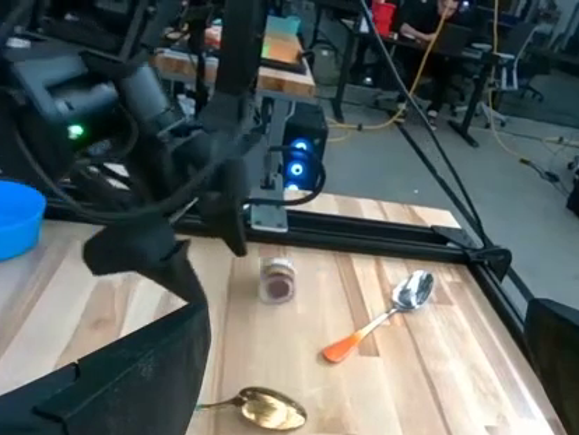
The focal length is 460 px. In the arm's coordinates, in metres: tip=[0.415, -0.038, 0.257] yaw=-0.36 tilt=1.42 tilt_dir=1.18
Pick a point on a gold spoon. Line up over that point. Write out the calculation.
Gold spoon: pixel (269, 407)
Where the gripper would land: below the image
Error right in the image ≈ -0.026 m
Error up in the image ≈ 0.192 m
Image right, in the arm's axes = (cos(yaw), sin(yaw)) = (cos(-0.36), sin(-0.36)) = (0.936, -0.352)
Image up, in the arm's axes = (-sin(yaw), cos(yaw)) = (0.352, 0.936)
Move = error right * image right + error up * image up = -0.026 * (0.936, -0.352) + 0.192 * (0.352, 0.936) = (0.043, 0.189) m
New position = tip + move = (0.415, -0.038) + (0.043, 0.189) = (0.458, 0.151) m
Length of the move = sqrt(0.043^2 + 0.189^2) = 0.194 m
Lined up already (within 0.02 m)? 0.194 >= 0.02, so no
